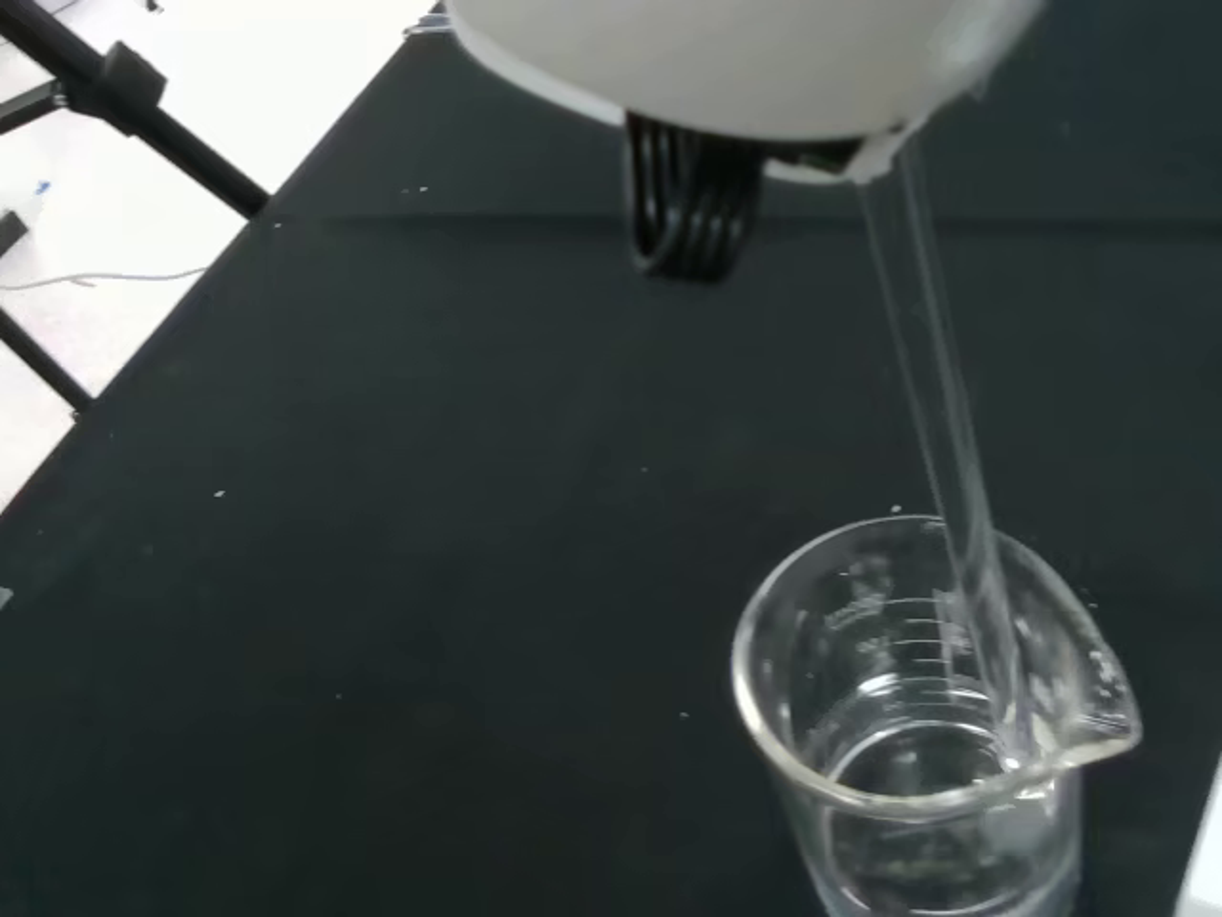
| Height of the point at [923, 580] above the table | 8.0 cm |
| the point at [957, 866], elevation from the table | 6.6 cm |
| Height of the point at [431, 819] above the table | 0.0 cm |
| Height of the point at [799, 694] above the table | 6.3 cm |
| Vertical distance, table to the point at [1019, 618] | 7.5 cm |
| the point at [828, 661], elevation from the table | 6.1 cm |
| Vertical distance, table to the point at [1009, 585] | 8.4 cm |
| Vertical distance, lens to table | 29.8 cm |
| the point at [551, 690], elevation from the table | 0.0 cm |
